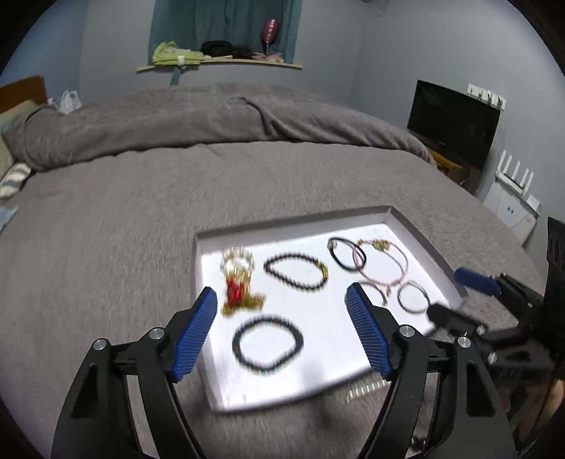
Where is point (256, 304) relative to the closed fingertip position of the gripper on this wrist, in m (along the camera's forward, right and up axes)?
(0.081, -0.026, -0.037)

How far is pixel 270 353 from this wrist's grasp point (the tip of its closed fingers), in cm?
8.4

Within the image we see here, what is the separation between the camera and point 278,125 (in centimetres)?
58.4

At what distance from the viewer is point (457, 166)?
0.998m

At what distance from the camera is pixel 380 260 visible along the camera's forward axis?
26.9 centimetres

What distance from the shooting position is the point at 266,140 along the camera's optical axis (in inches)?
23.63

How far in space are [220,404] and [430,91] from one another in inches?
72.89

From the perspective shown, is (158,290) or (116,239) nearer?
(158,290)

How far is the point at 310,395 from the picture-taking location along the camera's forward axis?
142 millimetres

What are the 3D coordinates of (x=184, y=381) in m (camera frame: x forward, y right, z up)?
(0.141, -0.084, -0.127)

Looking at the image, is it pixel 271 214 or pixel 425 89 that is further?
pixel 425 89

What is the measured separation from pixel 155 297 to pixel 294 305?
15.0cm

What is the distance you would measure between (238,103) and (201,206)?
1.530 feet

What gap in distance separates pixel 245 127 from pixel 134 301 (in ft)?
1.780

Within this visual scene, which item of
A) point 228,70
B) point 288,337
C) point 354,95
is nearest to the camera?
point 288,337

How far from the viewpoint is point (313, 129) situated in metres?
0.625

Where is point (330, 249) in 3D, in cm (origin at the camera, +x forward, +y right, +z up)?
(27.7, 6.3, -2.1)

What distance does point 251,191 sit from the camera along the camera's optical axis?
377mm

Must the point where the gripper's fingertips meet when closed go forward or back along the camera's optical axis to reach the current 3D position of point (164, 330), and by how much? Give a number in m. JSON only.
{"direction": "back", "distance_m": 0.058}

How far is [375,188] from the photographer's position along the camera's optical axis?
0.444 m

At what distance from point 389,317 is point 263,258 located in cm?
19.0

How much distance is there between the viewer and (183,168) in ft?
1.410

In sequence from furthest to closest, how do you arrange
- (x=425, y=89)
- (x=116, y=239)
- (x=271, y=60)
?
1. (x=271, y=60)
2. (x=425, y=89)
3. (x=116, y=239)

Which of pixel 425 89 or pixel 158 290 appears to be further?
pixel 425 89

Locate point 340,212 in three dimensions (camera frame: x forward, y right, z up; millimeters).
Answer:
(289, 79, 28)

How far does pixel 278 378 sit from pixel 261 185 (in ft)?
1.061

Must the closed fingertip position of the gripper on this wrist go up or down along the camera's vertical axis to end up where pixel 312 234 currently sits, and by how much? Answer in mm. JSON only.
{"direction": "up", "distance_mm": 33}
